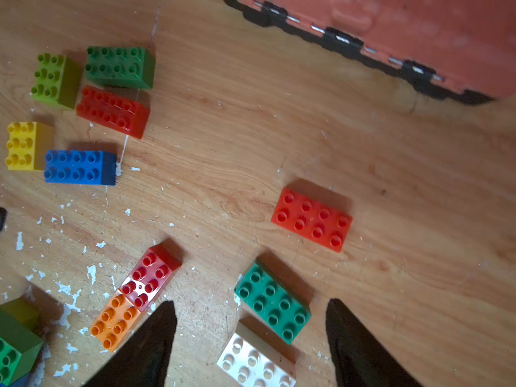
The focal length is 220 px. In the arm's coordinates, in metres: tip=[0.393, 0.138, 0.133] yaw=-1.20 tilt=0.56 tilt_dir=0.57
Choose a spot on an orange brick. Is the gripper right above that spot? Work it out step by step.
Orange brick: pixel (119, 316)
Going straight down, the gripper lands at: (268, 256)
Offset right in the image ≈ -0.142 m
Offset up in the image ≈ -0.055 m
Image right, in the arm's axes = (cos(yaw), sin(yaw)) = (cos(-1.20), sin(-1.20)) = (0.362, -0.932)
Image up, in the arm's axes = (-sin(yaw), cos(yaw)) = (0.932, 0.362)
Move = offset right · image right + offset up · image up = -0.142 · (0.362, -0.932) + (-0.055) · (0.932, 0.362) = (-0.103, 0.112) m
New position = tip + move = (0.393, 0.138) + (-0.103, 0.112) = (0.290, 0.250) m
Length of the move = √((-0.103)² + 0.112²) = 0.152 m
Lined up (within 0.02 m)? 0.152 ≥ 0.02, so no
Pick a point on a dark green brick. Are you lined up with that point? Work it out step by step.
Dark green brick: pixel (284, 313)
Going straight down, the gripper lands at: (268, 256)
Offset right in the image ≈ 0.016 m
Offset up in the image ≈ -0.042 m
Image right, in the arm's axes = (cos(yaw), sin(yaw)) = (cos(-1.20), sin(-1.20)) = (0.362, -0.932)
Image up, in the arm's axes = (-sin(yaw), cos(yaw)) = (0.932, 0.362)
Move = offset right · image right + offset up · image up = 0.016 · (0.362, -0.932) + (-0.042) · (0.932, 0.362) = (-0.033, -0.030) m
New position = tip + move = (0.393, 0.138) + (-0.033, -0.030) = (0.360, 0.108) m
Length of the move = √((-0.033)² + (-0.030)²) = 0.045 m
Lined up (within 0.02 m)? 0.045 ≥ 0.02, so no
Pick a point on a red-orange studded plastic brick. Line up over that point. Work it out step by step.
Red-orange studded plastic brick: pixel (151, 274)
Going straight down, the gripper lands at: (268, 256)
Offset right in the image ≈ -0.109 m
Offset up in the image ≈ -0.016 m
Image right, in the arm's axes = (cos(yaw), sin(yaw)) = (cos(-1.20), sin(-1.20)) = (0.362, -0.932)
Image up, in the arm's axes = (-sin(yaw), cos(yaw)) = (0.932, 0.362)
Move = offset right · image right + offset up · image up = -0.109 · (0.362, -0.932) + (-0.016) · (0.932, 0.362) = (-0.054, 0.096) m
New position = tip + move = (0.393, 0.138) + (-0.054, 0.096) = (0.339, 0.234) m
Length of the move = √((-0.054)² + 0.096²) = 0.110 m
Lined up already (within 0.02 m)? 0.110 ≥ 0.02, so no
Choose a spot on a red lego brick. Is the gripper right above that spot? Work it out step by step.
Red lego brick: pixel (317, 222)
Going straight down, the gripper lands at: (268, 256)
Offset right in the image ≈ 0.044 m
Offset up in the image ≈ 0.033 m
Image right, in the arm's axes = (cos(yaw), sin(yaw)) = (cos(-1.20), sin(-1.20)) = (0.362, -0.932)
Image up, in the arm's axes = (-sin(yaw), cos(yaw)) = (0.932, 0.362)
Move = offset right · image right + offset up · image up = 0.044 · (0.362, -0.932) + 0.033 · (0.932, 0.362) = (0.047, -0.029) m
New position = tip + move = (0.393, 0.138) + (0.047, -0.029) = (0.440, 0.109) m
Length of the move = √(0.047² + (-0.029)²) = 0.055 m
Lined up (within 0.02 m)? 0.055 ≥ 0.02, so no
